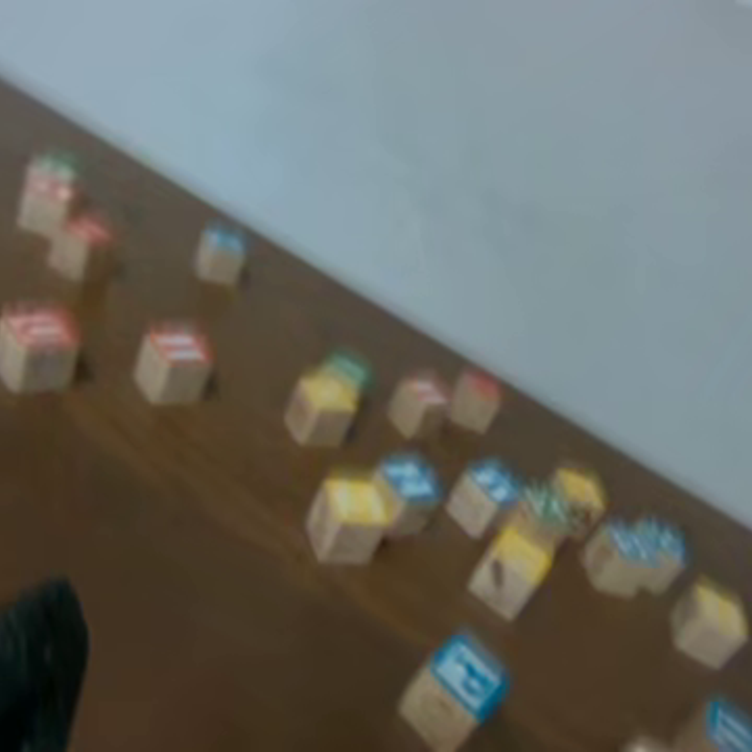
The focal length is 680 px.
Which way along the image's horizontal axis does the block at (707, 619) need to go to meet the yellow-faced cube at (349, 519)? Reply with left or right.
Left.

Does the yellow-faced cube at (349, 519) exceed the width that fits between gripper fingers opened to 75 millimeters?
No.

